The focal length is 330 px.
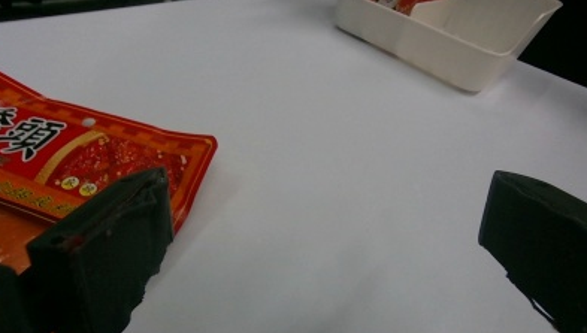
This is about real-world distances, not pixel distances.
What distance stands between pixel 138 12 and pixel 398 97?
312mm

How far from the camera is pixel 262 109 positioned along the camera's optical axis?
0.911 feet

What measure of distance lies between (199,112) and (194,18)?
0.193m

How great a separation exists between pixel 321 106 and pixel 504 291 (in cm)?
19.5

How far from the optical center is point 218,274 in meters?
0.166

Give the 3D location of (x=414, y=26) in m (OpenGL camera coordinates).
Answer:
(0.135, 0.157, -0.362)

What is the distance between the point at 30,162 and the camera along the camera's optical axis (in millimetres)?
186

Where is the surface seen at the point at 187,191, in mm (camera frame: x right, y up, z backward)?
(-59, -14, -180)

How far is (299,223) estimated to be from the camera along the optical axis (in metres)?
0.197

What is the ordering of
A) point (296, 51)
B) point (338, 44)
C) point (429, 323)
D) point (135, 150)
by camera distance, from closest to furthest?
1. point (429, 323)
2. point (135, 150)
3. point (296, 51)
4. point (338, 44)

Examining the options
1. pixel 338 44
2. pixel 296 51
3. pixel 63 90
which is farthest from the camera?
pixel 338 44

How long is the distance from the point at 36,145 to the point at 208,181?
10.3cm

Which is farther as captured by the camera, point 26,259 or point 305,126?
point 305,126

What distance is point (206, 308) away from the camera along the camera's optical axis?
0.500 ft

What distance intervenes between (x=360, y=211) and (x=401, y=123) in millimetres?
123

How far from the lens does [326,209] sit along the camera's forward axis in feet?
0.685

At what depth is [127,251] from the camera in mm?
67

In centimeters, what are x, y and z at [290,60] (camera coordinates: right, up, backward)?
(-0.3, 11.5, -35.4)

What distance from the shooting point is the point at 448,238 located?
0.208m

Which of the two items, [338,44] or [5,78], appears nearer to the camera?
[5,78]

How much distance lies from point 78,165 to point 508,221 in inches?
8.25

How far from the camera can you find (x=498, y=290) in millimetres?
186

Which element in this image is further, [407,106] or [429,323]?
[407,106]
